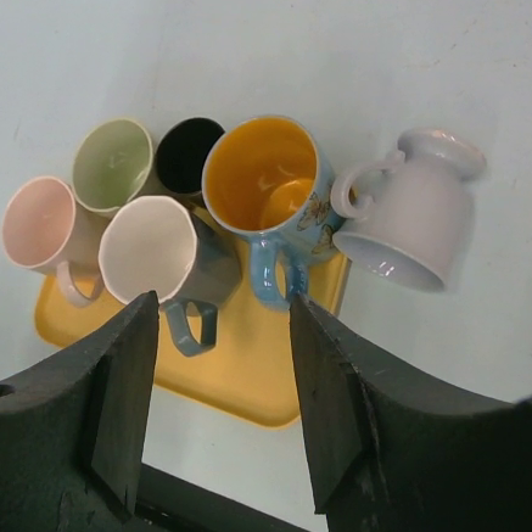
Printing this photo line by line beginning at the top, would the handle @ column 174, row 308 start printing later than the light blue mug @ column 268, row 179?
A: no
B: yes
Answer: B
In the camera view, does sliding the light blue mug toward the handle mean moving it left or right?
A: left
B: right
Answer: A
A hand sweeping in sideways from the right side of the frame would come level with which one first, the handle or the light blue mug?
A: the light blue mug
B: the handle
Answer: A
